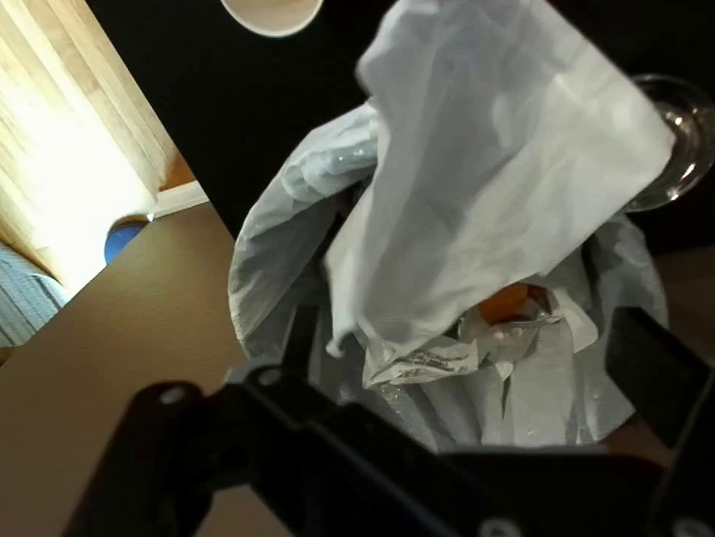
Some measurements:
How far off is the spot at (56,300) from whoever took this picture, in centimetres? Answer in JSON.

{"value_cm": 207.6}

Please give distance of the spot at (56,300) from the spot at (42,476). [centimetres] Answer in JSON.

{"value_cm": 160.3}

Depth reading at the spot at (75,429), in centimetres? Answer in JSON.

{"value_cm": 71.6}

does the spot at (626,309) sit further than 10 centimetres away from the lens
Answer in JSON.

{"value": true}

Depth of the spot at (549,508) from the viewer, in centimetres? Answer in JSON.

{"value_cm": 8.3}

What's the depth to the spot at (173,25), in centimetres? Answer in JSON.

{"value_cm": 56.0}

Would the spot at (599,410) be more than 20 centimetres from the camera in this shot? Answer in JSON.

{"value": true}

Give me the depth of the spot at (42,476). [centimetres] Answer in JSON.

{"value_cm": 66.9}

